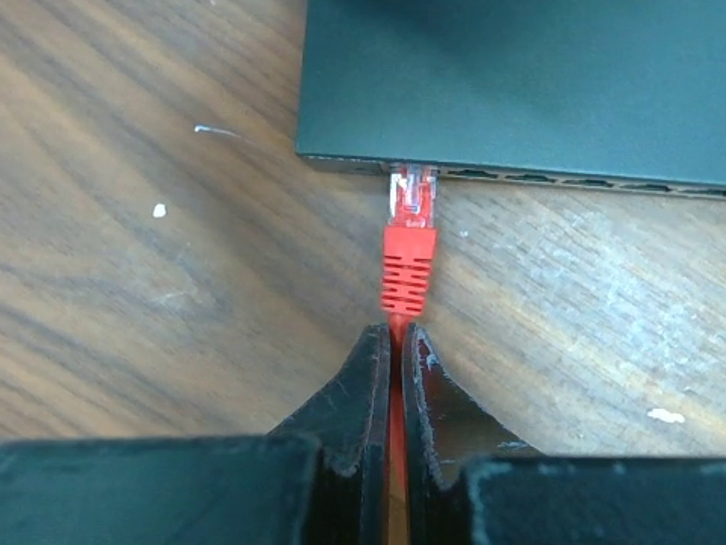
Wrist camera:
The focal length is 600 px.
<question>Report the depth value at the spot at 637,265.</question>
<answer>The range from the camera to the spot at 637,265 is 15.5 cm.</answer>
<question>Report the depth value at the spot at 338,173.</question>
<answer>The range from the camera to the spot at 338,173 is 16.5 cm.</answer>
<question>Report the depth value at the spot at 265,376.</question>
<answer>The range from the camera to the spot at 265,376 is 16.8 cm.</answer>
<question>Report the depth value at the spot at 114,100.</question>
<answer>The range from the camera to the spot at 114,100 is 17.3 cm.</answer>
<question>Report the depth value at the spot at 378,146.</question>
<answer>The range from the camera to the spot at 378,146 is 14.1 cm.</answer>
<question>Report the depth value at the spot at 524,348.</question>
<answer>The range from the camera to the spot at 524,348 is 15.9 cm.</answer>
